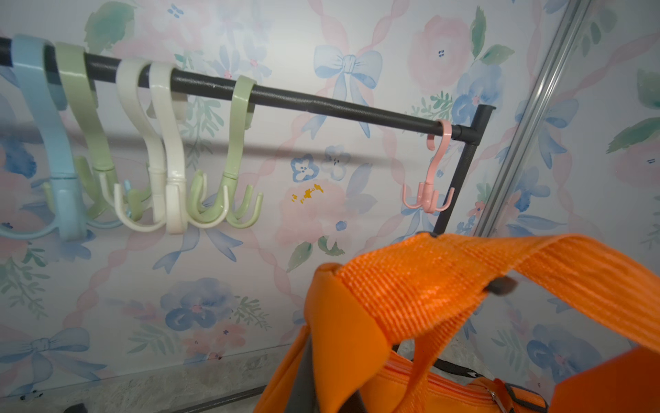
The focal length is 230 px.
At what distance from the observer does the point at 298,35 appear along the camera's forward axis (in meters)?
0.402

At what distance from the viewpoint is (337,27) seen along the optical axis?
41.7cm

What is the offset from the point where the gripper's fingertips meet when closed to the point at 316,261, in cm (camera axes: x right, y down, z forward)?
(-2.2, 7.1, 49.5)

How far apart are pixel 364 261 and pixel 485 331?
902 millimetres

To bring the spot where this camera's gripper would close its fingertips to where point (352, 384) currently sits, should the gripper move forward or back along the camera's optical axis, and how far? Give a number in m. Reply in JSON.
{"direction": "back", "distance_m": 0.032}

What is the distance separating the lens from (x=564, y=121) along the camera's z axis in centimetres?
56.2

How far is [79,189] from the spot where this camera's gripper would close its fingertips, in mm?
218

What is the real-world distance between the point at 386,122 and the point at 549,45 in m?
0.623

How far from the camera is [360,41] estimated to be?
1.435ft

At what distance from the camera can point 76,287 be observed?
1.404 ft

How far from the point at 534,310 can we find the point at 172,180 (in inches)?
33.76

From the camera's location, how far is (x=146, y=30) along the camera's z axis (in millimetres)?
335

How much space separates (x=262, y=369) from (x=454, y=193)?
56.3 centimetres

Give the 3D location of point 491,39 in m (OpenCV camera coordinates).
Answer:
(0.368, -0.355, 0.511)

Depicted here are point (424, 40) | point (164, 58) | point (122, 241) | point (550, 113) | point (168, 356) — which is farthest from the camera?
point (550, 113)

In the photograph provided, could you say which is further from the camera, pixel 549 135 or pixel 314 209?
pixel 549 135

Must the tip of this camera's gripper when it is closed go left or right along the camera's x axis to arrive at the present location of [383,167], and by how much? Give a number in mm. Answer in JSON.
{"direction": "right", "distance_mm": 140}

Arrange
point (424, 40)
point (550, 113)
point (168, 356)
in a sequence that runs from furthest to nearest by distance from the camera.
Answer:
point (550, 113)
point (168, 356)
point (424, 40)

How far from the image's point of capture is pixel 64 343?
457mm

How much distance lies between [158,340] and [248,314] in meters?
0.194

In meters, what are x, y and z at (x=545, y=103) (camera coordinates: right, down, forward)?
(0.557, -0.254, 0.584)

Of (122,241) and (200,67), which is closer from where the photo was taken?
(200,67)

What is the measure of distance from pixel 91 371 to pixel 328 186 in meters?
0.636

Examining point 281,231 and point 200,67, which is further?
point 281,231

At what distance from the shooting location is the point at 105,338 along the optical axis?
18.93 inches

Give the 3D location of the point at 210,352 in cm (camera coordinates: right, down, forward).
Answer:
(-28.6, 33.1, 57.7)

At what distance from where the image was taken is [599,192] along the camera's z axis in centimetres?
50.7
